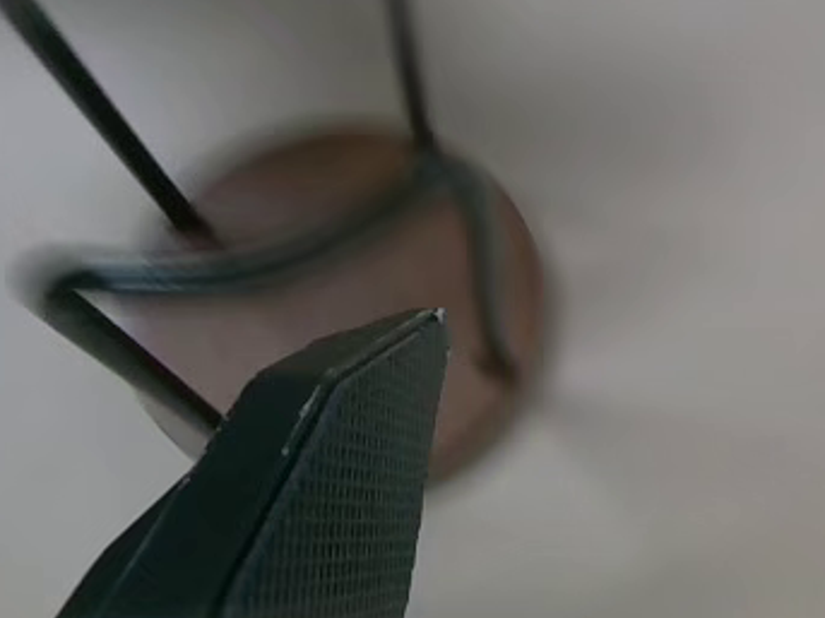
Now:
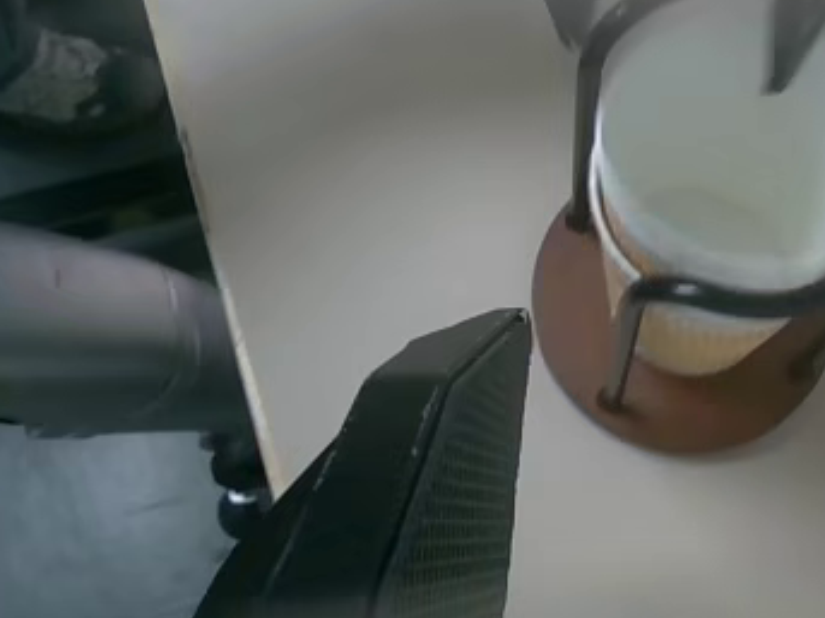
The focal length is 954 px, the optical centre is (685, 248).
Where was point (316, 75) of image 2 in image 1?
out of view
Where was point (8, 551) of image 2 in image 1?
out of view
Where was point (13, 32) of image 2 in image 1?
out of view
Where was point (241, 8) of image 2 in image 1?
out of view
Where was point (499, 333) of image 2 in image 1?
on the gripper
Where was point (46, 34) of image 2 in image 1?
out of view
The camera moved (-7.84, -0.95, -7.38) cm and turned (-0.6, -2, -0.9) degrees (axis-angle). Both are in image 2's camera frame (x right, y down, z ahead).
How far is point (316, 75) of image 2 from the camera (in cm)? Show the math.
In image 1: out of view, so can't triangulate
Depth by eye ~ 34.2 cm
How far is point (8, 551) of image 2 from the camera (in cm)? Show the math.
In image 1: out of view, so can't triangulate
Depth by eye ~ 100.3 cm
